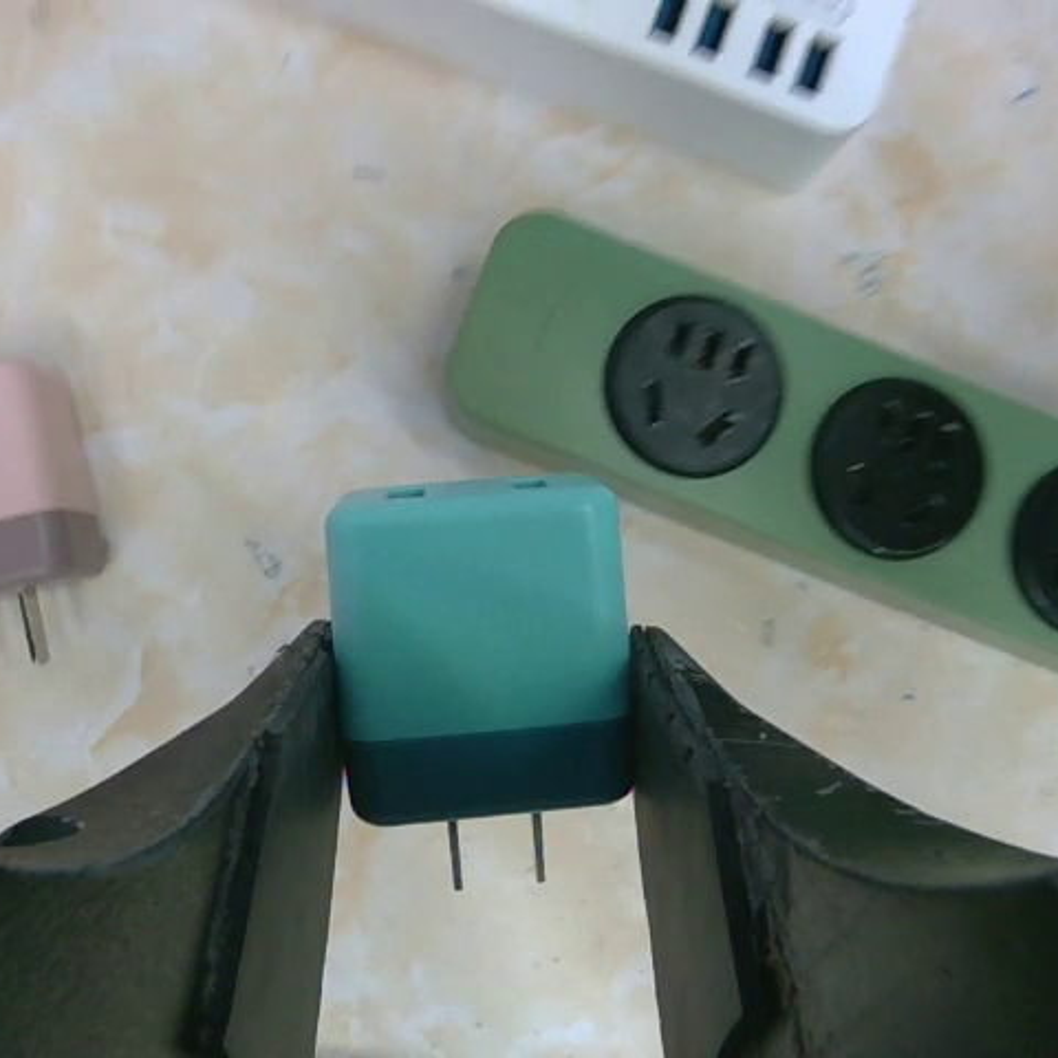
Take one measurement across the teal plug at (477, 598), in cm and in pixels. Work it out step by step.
Physical size ≈ 4.6 cm
Edges: (468, 481), (495, 813)
Size in the image = sqrt((495 - 468)^2 + (813 - 481)^2) = 333 px
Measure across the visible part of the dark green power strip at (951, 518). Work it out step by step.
Physical size ≈ 4.8 cm
Edges: (915, 611), (1002, 394)
Size in the image = sqrt((1002 - 915)^2 + (611 - 394)^2) = 234 px
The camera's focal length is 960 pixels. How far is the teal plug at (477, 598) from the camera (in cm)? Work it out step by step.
Depth = focal length * physical size / size in the image = 960 * 4.6 / 333 = 13.3 cm
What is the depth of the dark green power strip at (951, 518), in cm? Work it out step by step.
Depth = focal length * physical size / size in the image = 960 * 4.8 / 234 = 19.7 cm
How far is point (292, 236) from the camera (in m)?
0.216
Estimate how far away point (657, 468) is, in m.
0.189
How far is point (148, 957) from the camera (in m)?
0.058
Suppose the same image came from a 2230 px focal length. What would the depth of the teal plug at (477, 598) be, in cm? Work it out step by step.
Depth = focal length * physical size / size in the image = 2230 * 4.6 / 333 = 30.8 cm
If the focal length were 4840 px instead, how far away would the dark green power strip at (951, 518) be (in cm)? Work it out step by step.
Depth = focal length * physical size / size in the image = 4840 * 4.8 / 234 = 99.3 cm
